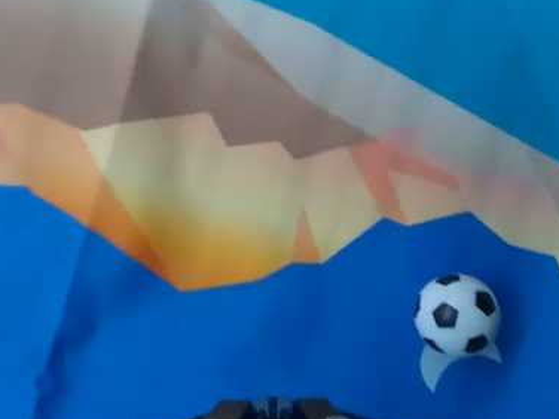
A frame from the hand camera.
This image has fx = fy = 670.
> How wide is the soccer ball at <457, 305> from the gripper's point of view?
About 0.034 meters across.
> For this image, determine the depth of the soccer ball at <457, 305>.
I'd estimate 0.274 meters.
